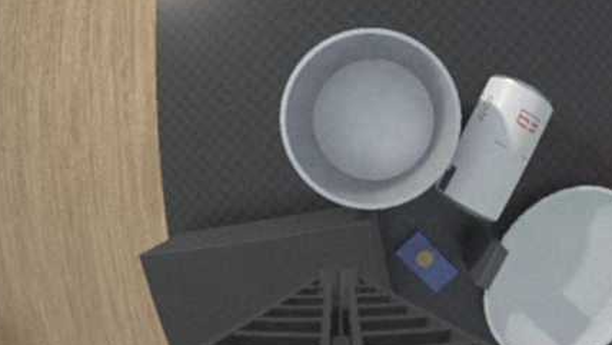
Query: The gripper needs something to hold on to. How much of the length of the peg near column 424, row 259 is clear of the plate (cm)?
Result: 1.0
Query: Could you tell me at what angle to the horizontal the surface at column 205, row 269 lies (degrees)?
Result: 0
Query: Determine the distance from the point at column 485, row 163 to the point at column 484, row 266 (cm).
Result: 8.9
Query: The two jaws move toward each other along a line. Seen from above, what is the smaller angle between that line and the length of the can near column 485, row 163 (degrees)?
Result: 62
